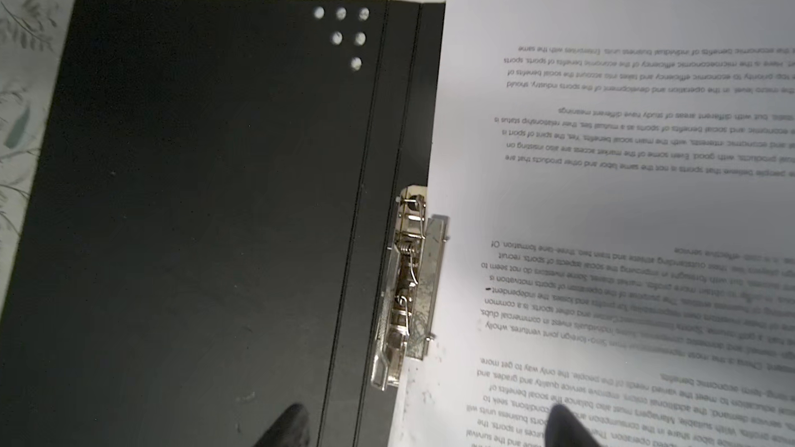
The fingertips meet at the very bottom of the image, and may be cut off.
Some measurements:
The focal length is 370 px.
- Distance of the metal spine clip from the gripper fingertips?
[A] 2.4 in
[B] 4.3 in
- [B] 4.3 in
